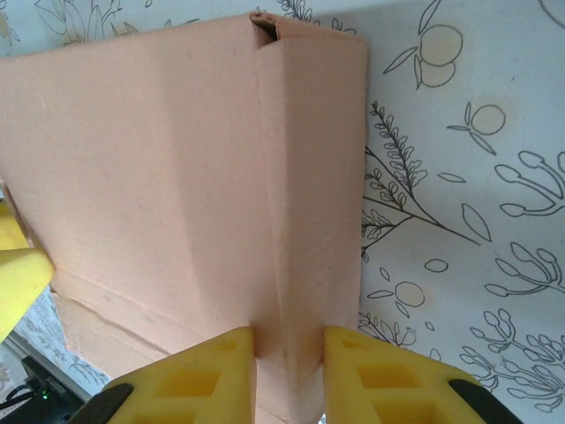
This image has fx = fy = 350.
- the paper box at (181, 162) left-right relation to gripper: left
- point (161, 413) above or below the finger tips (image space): below
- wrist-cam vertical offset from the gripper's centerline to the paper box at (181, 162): up: 4.7cm
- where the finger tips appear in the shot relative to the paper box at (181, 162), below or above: below
